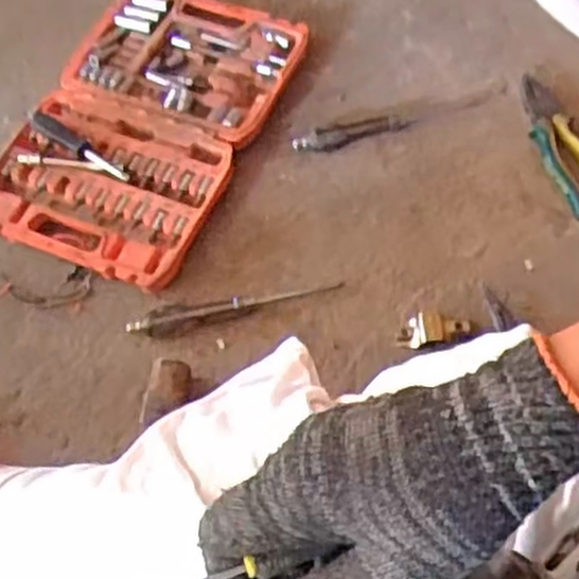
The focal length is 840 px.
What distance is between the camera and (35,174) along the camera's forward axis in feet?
2.931

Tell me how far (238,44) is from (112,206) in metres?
0.242

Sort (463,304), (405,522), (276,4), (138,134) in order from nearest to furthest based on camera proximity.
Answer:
(405,522) → (463,304) → (138,134) → (276,4)

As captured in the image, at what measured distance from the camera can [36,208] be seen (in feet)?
2.870

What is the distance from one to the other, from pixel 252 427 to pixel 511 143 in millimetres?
564

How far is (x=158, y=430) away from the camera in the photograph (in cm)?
48.6

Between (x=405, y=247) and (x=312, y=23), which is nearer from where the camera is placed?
(x=405, y=247)

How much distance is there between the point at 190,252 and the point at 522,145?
0.373 meters

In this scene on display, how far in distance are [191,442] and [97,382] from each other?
359 mm

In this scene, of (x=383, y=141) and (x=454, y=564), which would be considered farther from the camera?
(x=383, y=141)

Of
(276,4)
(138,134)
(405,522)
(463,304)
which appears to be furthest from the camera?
(276,4)

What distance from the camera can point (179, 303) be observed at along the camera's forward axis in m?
0.822

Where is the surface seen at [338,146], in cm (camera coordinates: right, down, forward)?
(5.3, -15.3, 91.0)

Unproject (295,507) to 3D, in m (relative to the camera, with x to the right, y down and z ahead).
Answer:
(0.002, 0.075, 0.287)

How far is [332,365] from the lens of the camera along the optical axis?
797 millimetres

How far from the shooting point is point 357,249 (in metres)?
0.855

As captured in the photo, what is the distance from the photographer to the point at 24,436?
0.789 m

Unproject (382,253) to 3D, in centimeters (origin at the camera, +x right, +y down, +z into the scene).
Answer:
(9.4, -3.6, 85.0)

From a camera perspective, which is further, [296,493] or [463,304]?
[463,304]

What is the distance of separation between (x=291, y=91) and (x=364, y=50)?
0.355ft

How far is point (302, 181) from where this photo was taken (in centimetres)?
90.2

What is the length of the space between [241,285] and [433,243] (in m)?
0.201

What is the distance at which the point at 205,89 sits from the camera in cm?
94.5
